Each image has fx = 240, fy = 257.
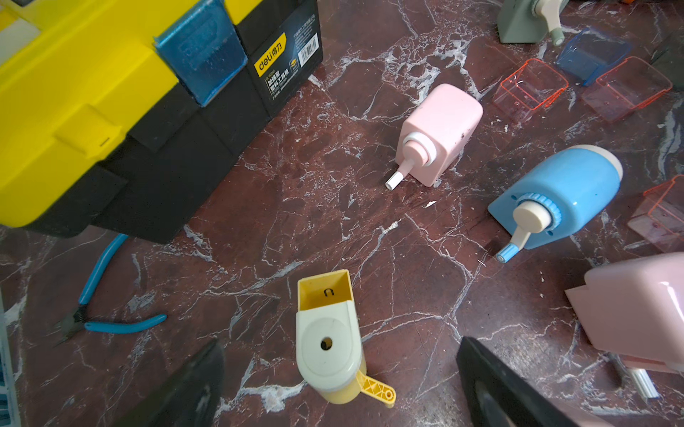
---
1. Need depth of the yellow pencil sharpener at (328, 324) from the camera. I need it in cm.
approx. 17.5 cm
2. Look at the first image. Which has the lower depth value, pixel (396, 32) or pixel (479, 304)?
pixel (479, 304)
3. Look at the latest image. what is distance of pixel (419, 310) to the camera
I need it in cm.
approx. 24.5 cm
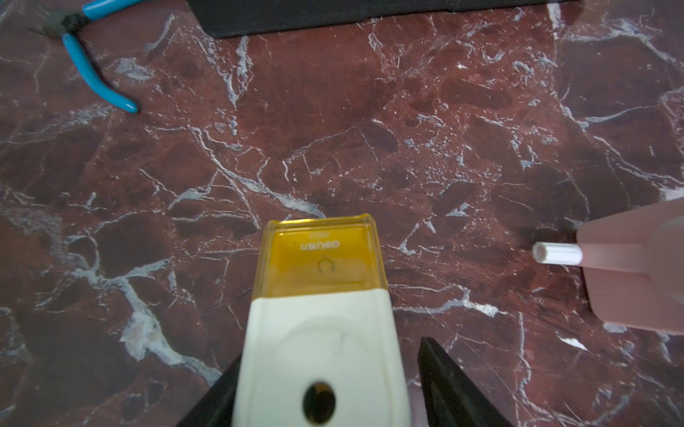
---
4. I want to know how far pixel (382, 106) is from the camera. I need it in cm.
approx. 17.8 cm
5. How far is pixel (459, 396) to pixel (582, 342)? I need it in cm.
approx. 13.2 cm
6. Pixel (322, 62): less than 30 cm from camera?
yes
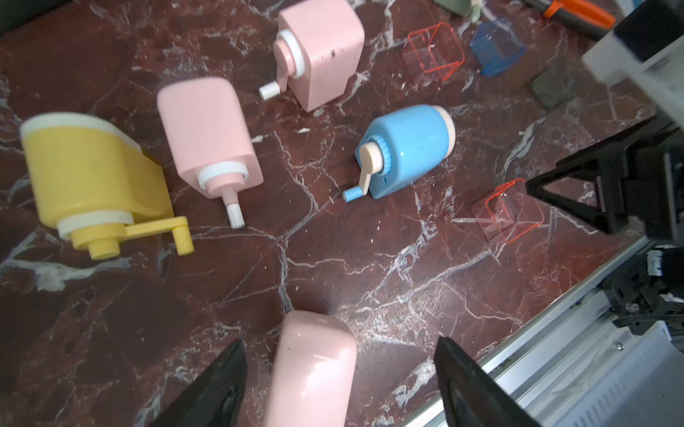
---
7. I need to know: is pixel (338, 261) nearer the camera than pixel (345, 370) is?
no
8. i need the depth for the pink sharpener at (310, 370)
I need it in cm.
approx. 15.4 cm
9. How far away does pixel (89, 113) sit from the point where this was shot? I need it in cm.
approx. 22.6 cm
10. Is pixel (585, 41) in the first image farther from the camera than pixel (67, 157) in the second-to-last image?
yes
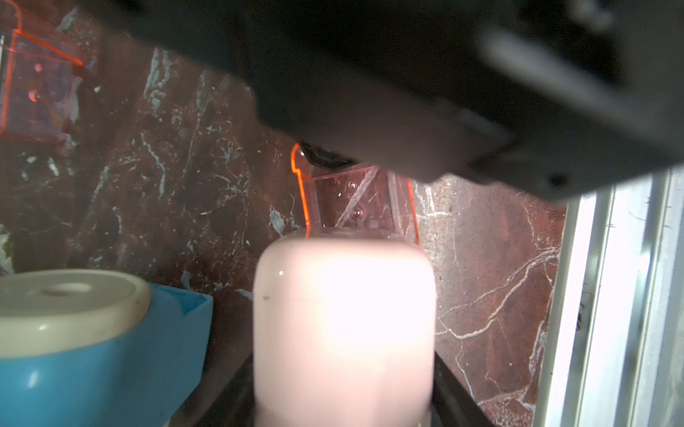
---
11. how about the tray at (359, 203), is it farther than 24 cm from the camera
no
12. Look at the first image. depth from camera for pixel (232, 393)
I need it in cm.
approx. 23.3 cm
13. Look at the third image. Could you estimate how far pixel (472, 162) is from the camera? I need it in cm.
approx. 30.9 cm
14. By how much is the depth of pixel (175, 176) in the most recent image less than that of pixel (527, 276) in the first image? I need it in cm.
10.4 cm
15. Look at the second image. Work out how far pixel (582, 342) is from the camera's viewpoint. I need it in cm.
approx. 13.8 cm
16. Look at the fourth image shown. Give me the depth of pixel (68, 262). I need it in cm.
approx. 14.5 cm
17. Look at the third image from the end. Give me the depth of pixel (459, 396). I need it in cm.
approx. 6.5 cm
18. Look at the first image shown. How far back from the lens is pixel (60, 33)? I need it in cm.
approx. 14.4 cm
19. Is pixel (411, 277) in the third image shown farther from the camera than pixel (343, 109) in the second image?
yes
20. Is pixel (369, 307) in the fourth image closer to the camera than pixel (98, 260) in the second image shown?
yes
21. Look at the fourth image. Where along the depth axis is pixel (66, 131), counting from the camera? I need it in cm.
approx. 14.5 cm
